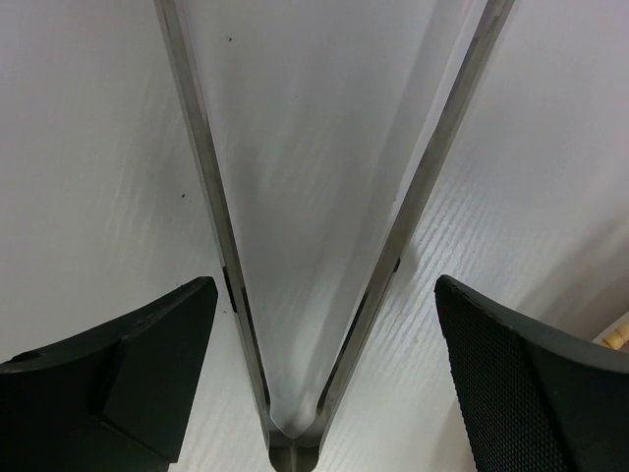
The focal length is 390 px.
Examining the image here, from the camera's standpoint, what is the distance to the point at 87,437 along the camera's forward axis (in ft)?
0.239

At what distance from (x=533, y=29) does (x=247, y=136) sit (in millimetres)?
115

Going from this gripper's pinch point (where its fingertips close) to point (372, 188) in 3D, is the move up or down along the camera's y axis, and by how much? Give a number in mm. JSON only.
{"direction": "up", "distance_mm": 39}

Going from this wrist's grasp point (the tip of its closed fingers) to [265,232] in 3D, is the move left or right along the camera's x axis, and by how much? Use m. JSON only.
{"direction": "left", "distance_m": 0.023}

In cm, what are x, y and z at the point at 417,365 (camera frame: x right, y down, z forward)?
(4.5, 6.0, 17.7)

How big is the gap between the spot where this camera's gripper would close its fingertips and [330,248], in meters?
0.019

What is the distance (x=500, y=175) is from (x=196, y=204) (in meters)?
0.124

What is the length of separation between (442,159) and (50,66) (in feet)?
0.498

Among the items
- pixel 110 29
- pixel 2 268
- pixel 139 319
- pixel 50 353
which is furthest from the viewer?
pixel 2 268

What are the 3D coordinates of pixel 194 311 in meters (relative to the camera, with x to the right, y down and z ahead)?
(-0.042, 0.025, 0.128)

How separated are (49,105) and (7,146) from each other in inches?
0.92

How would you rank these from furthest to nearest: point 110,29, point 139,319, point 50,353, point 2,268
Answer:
point 2,268, point 110,29, point 139,319, point 50,353

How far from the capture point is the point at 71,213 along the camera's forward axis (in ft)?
0.501

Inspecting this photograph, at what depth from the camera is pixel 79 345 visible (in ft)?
0.274

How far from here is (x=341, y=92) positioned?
14.5 cm

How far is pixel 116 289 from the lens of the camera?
162 mm

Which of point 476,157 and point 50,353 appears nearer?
point 50,353

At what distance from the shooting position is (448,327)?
134 mm

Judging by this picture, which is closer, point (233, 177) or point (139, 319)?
point (139, 319)

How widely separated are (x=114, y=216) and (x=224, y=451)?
123mm

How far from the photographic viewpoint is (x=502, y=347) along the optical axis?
3.67 inches

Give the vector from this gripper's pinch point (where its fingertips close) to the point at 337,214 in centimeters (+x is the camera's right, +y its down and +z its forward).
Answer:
(0.6, -2.8, 0.8)

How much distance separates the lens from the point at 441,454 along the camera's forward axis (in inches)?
7.53

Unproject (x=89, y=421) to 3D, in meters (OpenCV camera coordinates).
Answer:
(-0.044, 0.036, 0.073)

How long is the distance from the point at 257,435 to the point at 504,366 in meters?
0.134

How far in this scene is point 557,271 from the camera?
16.8 centimetres

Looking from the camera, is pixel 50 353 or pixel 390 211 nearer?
pixel 50 353
